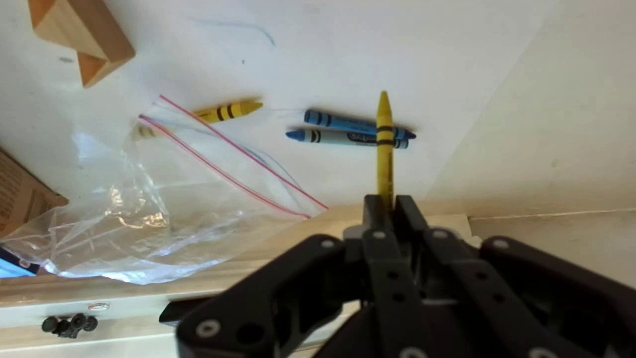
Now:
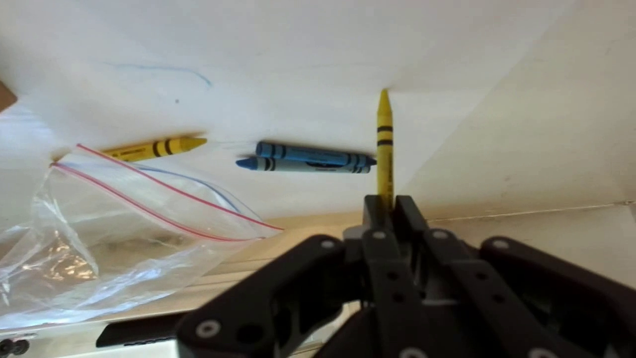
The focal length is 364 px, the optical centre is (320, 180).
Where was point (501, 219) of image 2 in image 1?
[548, 219]
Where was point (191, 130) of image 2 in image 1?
[251, 94]
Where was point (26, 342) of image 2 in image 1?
[95, 319]
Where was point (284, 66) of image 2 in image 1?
[335, 23]
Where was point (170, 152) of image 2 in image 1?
[231, 115]
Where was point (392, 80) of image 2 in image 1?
[429, 39]
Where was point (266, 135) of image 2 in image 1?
[314, 103]
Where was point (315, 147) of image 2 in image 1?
[358, 118]
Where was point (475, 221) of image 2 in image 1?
[519, 220]
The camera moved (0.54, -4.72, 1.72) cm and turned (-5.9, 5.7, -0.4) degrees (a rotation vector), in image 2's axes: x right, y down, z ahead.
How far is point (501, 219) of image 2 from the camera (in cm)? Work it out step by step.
Match in image 1: (548, 219)
Lens distortion: small
Without the rotation = (548, 219) rotated by (5.9, -5.7, 0.4) degrees = (499, 182)
Shift in y = 182 - 219 = -37 px
Pixels from centre = 182 - 180 = 2 px
Depth = (focal length * move down - pixels from centre * move ahead) / shift = (364 * (-4.72) - 2 * 1.72) / (-37) = (-1718.08 - 3.44) / (-37) = -1721.52 / (-37) = 46.5 cm
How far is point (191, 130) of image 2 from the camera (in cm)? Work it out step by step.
Match in image 1: (251, 94)
Lens distortion: small
Without the rotation = (251, 94) rotated by (5.9, -5.7, 0.4) degrees = (211, 50)
Shift in y = 50 - 130 = -80 px
Pixels from centre = 50 - 180 = -130 px
Depth = (focal length * move down - pixels from centre * move ahead) / shift = (364 * (-4.72) - (-130) * 1.72) / (-80) = (-1718.08 - (-223.6)) / (-80) = -1494.48 / (-80) = 18.7 cm
